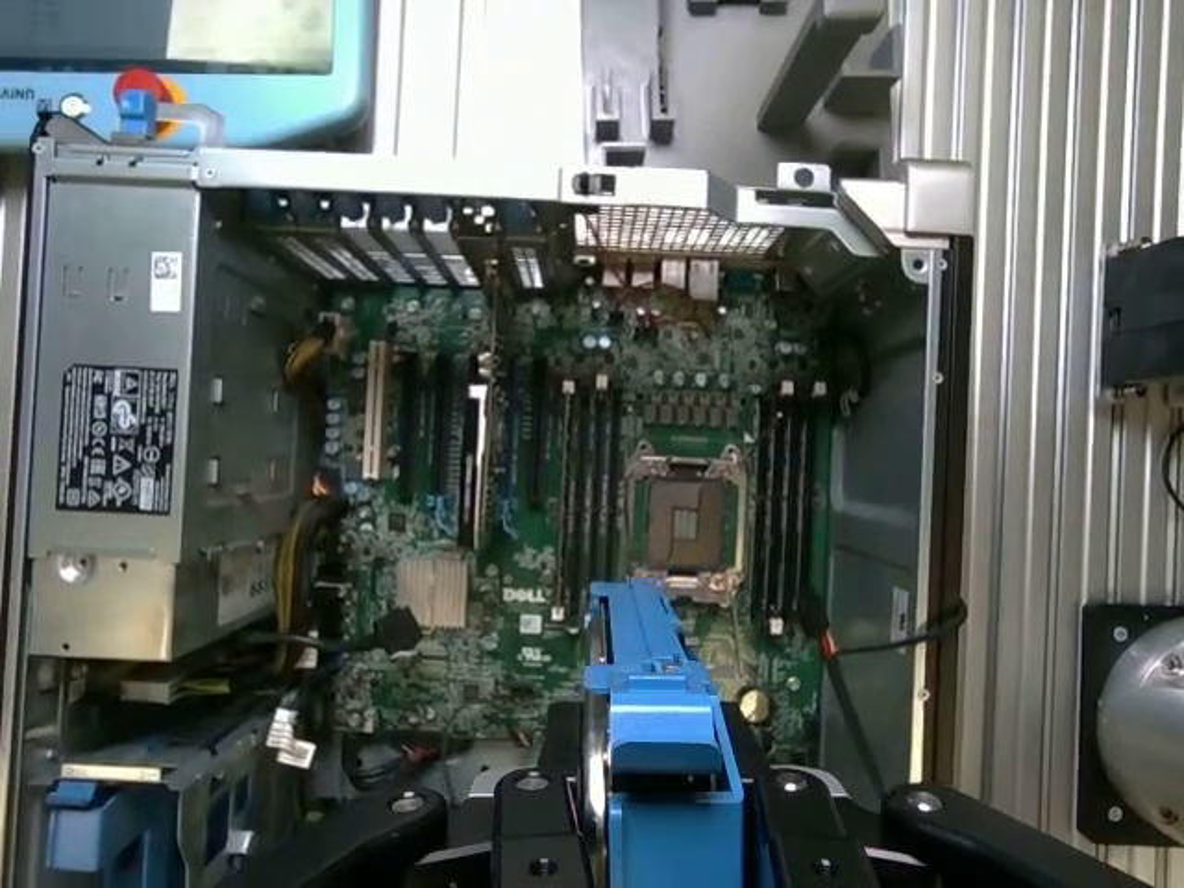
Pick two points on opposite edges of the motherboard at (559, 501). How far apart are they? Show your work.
True span ≈ 30.6 cm
Edges: (343, 490), (825, 515)
Span in the image = √((825 − 343)² + (515 − 490)²) = 483 px
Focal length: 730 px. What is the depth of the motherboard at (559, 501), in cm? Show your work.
Depth = focal length × true span / span in the image = 730 × 30.6 / 483 = 46.2 cm
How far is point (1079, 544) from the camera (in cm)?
48.9
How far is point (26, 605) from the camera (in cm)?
31.7
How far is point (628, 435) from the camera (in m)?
0.465
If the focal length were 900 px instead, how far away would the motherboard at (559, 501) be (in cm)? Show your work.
Depth = focal length × true span / span in the image = 900 × 30.6 / 483 = 57.0 cm
